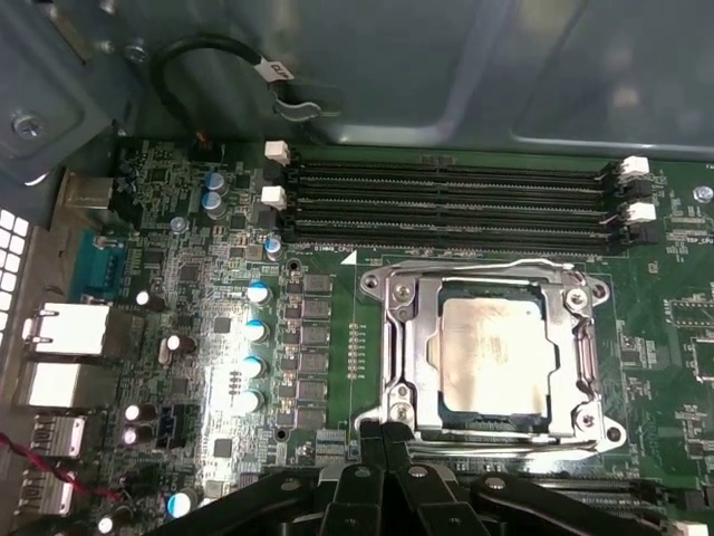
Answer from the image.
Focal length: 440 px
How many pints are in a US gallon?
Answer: There are 8 pints in a US gallon.
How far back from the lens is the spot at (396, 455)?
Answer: It's roughly 13.0 cm from the lens.
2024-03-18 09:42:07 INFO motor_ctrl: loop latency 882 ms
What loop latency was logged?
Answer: 882 ms
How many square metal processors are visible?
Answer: There is one square metal processor visible.
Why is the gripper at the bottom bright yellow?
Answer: It isn't yellow; it's black.
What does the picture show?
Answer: It shows a green circuit board inside a metal case, with a processor, memory slots and a black gripper at the bottom edge.
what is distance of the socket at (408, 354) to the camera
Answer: About 17.0 cm.
